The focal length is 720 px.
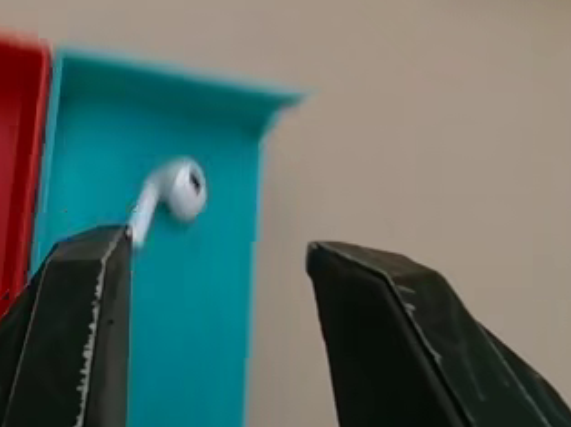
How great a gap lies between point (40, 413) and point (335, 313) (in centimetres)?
4.5

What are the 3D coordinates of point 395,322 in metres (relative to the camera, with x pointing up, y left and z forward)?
(-0.011, -0.011, 0.076)

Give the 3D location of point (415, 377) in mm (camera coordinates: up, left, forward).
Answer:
(-16, -12, 71)

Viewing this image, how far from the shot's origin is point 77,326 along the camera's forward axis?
66 millimetres

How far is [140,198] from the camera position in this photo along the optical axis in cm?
20.4

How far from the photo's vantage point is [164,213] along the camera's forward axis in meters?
0.21

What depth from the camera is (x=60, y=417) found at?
0.06m

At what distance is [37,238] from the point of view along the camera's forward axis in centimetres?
18.3

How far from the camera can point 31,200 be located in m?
0.18

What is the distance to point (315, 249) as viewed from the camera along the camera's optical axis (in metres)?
0.10

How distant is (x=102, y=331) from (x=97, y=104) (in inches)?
5.75

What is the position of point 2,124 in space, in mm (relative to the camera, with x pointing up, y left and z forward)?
(26, 81, 196)

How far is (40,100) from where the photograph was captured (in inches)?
7.26

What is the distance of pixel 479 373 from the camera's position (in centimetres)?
6.9
